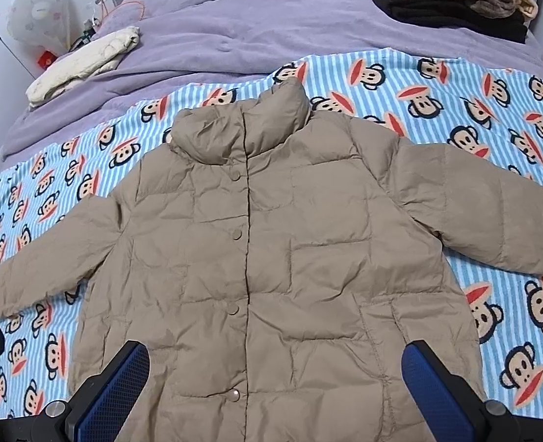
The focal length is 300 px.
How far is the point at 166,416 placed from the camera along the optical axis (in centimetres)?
28.8

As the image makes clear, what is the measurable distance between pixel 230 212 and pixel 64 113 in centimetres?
72.2

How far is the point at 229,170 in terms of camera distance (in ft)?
1.521

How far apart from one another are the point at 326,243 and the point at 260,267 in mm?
86

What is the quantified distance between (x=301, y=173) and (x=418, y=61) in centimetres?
35.4

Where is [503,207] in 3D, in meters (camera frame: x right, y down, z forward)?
(0.323, -0.031, 0.331)

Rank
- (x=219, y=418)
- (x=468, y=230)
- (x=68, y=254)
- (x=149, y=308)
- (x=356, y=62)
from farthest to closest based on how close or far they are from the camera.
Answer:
1. (x=356, y=62)
2. (x=68, y=254)
3. (x=149, y=308)
4. (x=468, y=230)
5. (x=219, y=418)

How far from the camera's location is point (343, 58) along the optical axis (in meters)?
0.530

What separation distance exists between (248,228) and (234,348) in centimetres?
16.2

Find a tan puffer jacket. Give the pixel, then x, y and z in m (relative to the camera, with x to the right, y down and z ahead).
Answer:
[273,296], at (0.002, 0.090, 0.352)

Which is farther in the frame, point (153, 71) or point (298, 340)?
point (153, 71)

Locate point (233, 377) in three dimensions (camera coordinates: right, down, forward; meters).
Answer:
(-0.044, 0.173, 0.303)

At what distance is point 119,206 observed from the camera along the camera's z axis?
476 mm

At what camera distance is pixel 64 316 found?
17.03 inches

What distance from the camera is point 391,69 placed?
0.506 meters

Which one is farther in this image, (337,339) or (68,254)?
(68,254)

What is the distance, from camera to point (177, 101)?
0.579 m

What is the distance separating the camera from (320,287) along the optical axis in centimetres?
34.2

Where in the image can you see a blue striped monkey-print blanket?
(528, 120)
